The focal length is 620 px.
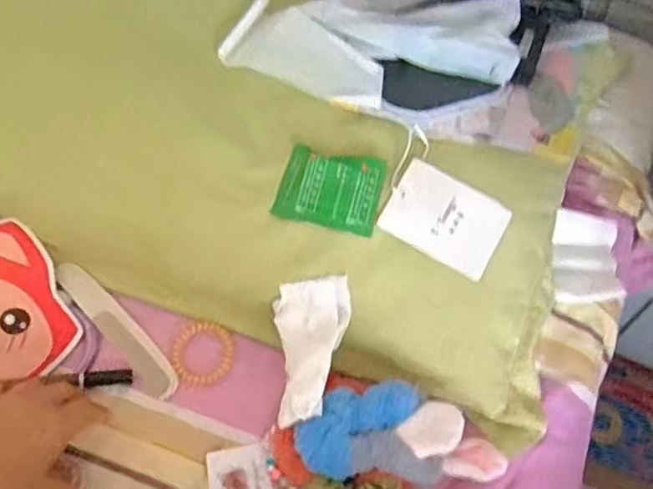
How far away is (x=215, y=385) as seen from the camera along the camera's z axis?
1.715 ft

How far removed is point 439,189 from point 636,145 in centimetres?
28.6

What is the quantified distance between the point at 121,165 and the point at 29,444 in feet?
0.84

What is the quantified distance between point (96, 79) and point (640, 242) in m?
0.54

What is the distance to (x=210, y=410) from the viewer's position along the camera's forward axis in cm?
51.8

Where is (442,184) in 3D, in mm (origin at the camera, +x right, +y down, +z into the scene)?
(95, -49, 510)

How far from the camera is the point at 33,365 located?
1.667 feet

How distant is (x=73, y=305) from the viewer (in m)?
0.55

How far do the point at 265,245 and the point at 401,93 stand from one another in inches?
7.47

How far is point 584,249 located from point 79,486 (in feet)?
1.56

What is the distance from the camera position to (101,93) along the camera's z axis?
558mm

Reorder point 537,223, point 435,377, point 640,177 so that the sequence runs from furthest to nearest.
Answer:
point 640,177
point 537,223
point 435,377

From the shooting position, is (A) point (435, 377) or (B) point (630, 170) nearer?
(A) point (435, 377)

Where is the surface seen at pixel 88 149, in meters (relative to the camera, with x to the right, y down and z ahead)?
(-0.210, -0.084, 0.551)

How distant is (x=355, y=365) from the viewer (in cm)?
52.9

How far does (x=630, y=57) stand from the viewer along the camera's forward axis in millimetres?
702

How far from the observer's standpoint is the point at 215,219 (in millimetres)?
533

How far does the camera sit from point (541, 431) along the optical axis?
1.636ft

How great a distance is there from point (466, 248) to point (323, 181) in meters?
0.13

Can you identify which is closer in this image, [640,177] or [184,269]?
[184,269]

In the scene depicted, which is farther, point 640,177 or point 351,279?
point 640,177

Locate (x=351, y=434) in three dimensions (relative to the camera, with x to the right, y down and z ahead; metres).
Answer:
(0.018, 0.138, 0.454)

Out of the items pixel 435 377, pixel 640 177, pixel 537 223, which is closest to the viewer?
pixel 435 377
